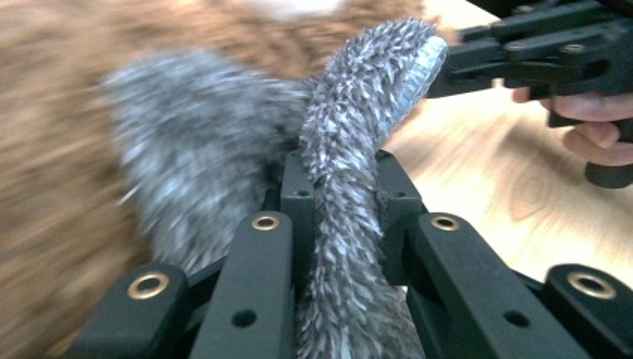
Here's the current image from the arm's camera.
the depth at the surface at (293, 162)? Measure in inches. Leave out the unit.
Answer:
4
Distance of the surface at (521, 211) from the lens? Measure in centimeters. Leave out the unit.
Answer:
20
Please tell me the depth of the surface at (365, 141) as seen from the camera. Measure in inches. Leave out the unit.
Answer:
4
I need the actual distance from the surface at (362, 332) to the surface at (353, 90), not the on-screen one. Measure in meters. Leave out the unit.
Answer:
0.07
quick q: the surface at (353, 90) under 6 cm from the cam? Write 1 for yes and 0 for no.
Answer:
0
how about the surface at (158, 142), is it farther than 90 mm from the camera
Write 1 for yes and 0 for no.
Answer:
1
